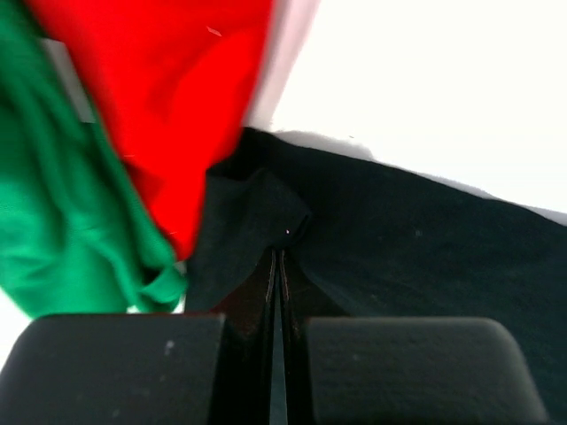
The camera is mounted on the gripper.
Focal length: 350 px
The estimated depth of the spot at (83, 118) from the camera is 5in.
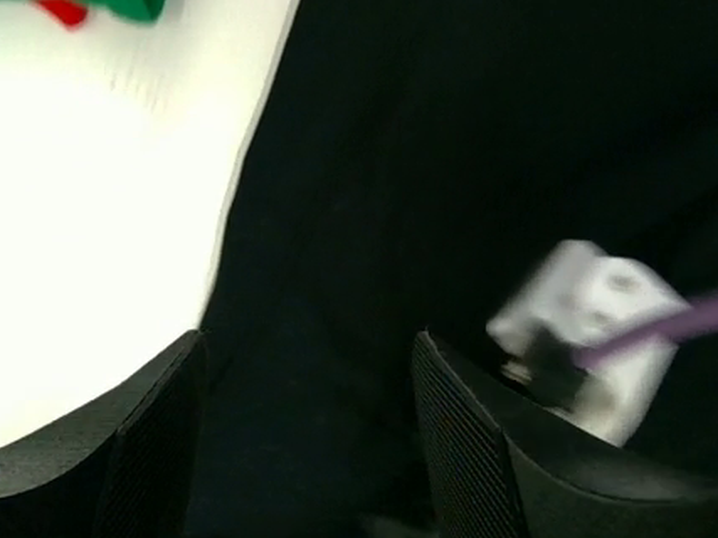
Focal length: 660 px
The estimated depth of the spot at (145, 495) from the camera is 4in.
